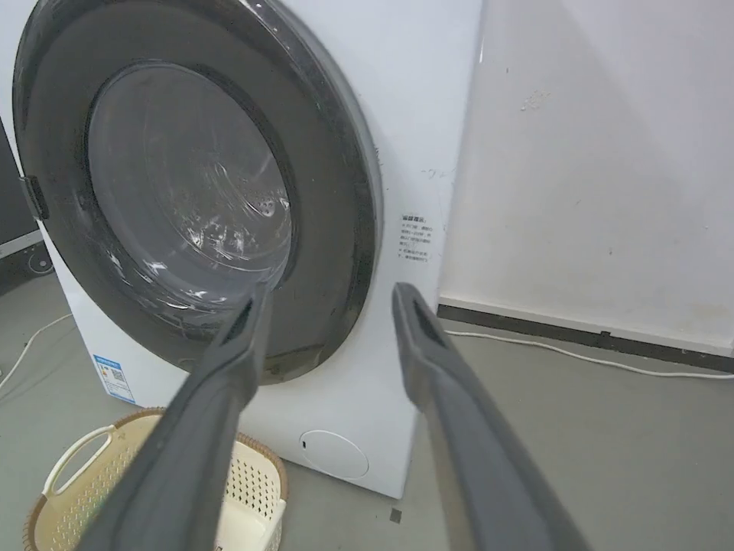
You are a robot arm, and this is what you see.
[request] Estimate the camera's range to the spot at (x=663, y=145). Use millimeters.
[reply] about 739 mm
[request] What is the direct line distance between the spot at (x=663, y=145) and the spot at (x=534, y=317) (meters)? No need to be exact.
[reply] about 0.44 m
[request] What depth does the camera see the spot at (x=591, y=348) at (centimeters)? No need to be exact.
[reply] about 97 cm
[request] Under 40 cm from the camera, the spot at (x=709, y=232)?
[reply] no
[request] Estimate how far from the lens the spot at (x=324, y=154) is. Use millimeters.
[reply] about 316 mm
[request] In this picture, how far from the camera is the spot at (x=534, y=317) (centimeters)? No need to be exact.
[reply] about 97 cm
